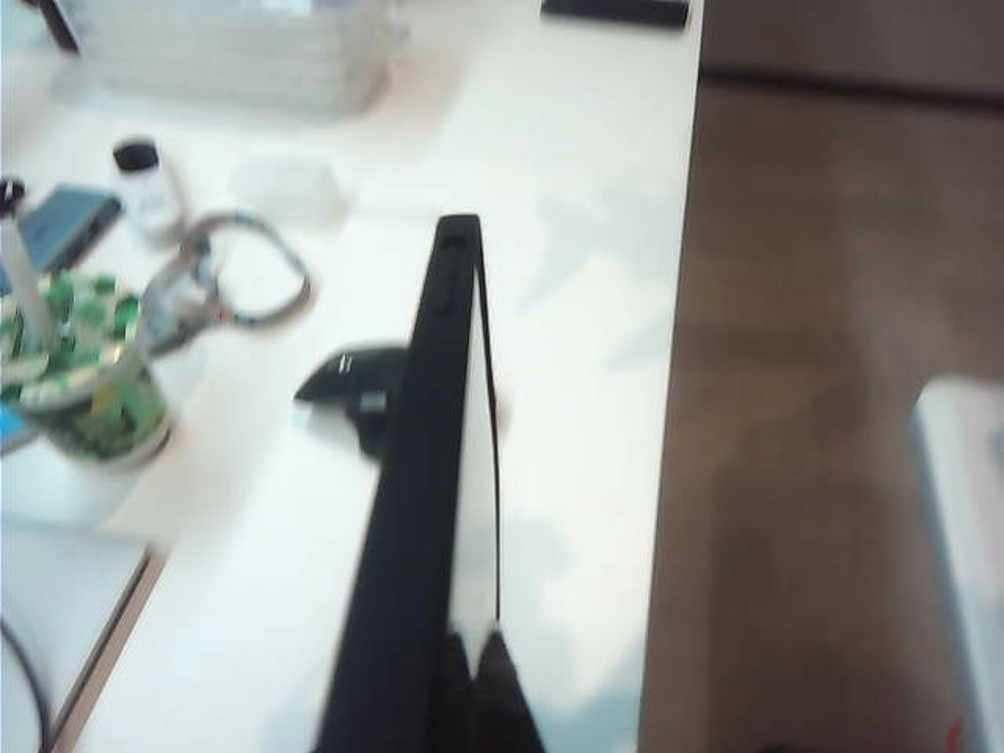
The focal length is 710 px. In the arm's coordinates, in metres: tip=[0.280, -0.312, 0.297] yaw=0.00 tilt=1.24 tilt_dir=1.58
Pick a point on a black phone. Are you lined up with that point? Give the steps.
Black phone: at (433, 487)
Going straight down, the gripper lands at: (445, 663)
Offset right in the picture ≈ 0.000 m
Offset up in the picture ≈ 0.012 m
Picture right, in the arm's axes = (cos(yaw), sin(yaw)) = (cos(0.00), sin(0.00)) = (1.000, 0.000)
Picture up, in the arm's axes = (-sin(yaw), cos(yaw)) = (0.000, 1.000)
Move = offset right × picture right + offset up × picture up = 0.000 × (1.000, 0.000) + 0.012 × (0.000, 1.000) = (0.000, 0.012) m
Target = tip + move = (0.280, -0.312) + (0.000, 0.012) = (0.280, -0.300) m
Distance to move = √(0.000² + 0.012²) = 0.012 m
Lined up (within 0.02 m)? 0.012 < 0.02, so yes
